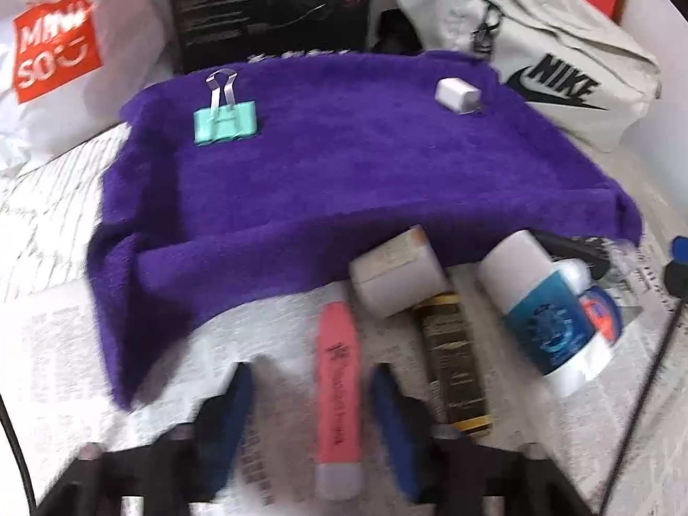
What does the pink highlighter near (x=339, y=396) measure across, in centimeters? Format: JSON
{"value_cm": 1.7}
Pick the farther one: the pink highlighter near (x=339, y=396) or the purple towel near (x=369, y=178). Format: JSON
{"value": "purple towel"}
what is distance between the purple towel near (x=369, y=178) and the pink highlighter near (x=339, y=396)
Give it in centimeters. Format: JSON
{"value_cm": 13.0}
